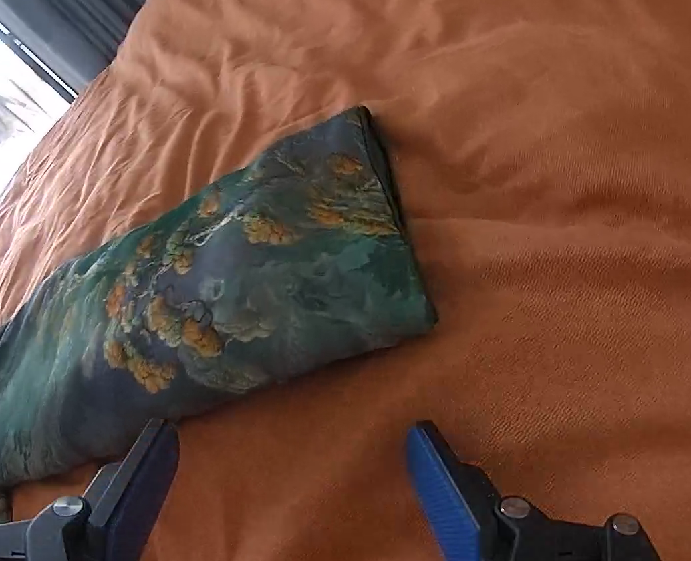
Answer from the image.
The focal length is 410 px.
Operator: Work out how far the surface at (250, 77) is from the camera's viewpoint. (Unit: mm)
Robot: 337 mm from the camera.
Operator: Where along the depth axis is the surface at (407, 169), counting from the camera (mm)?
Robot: Roughly 190 mm from the viewpoint.
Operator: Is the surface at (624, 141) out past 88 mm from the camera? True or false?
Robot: true
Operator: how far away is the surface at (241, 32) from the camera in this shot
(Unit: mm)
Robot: The camera is 436 mm from the surface at (241, 32).
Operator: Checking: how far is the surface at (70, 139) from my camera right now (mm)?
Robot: 744 mm.
